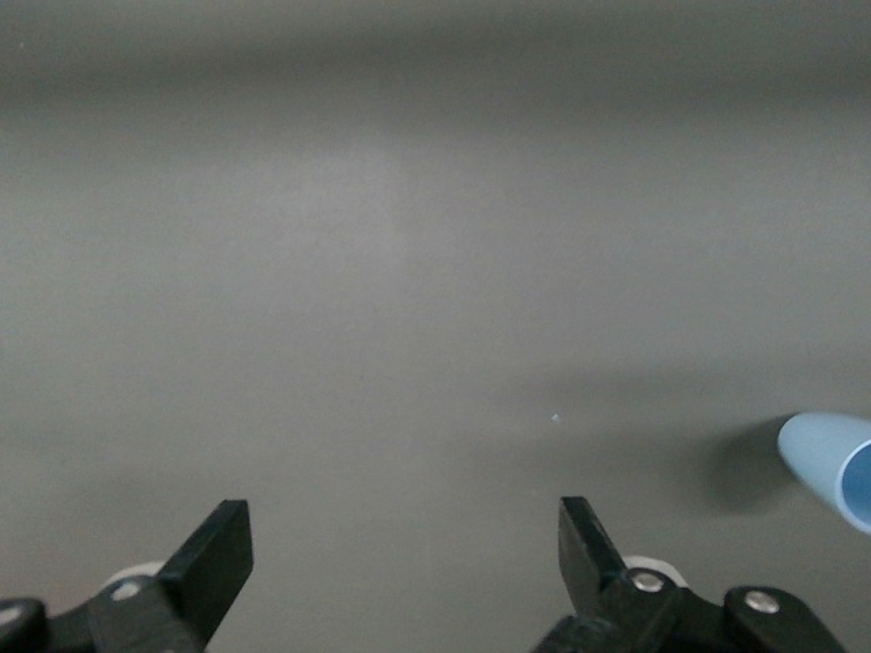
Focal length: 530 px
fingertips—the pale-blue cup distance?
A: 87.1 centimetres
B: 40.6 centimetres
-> B
